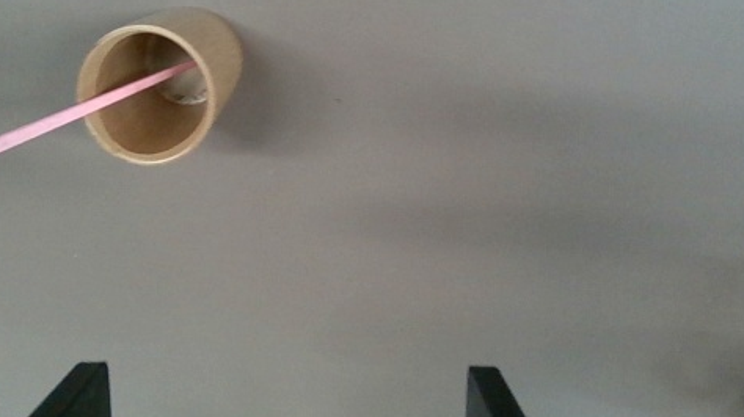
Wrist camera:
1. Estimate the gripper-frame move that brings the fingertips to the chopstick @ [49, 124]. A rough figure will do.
Left by 13 centimetres; up by 6 centimetres; forward by 15 centimetres.
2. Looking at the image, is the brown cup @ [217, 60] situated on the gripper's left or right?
Left.
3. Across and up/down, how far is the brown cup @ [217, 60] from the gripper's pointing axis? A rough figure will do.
Left by 6 centimetres; up by 10 centimetres.
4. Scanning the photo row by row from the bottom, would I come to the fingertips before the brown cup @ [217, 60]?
Yes.
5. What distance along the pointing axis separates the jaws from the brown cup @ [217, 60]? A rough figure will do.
22 centimetres.
